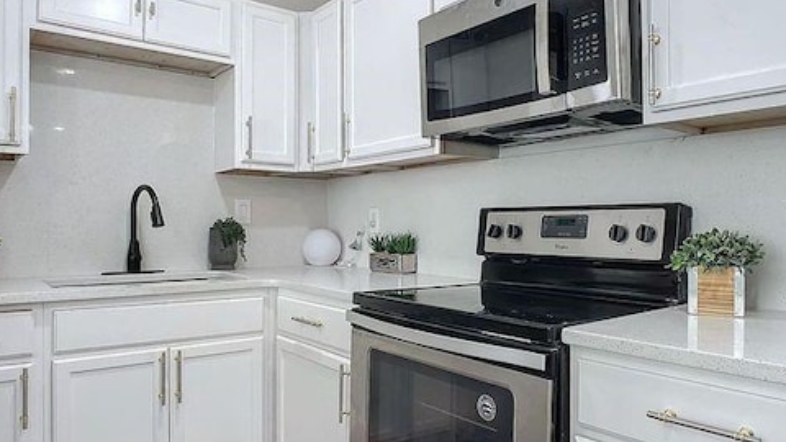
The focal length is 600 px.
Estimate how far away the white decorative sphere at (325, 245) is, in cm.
308.0
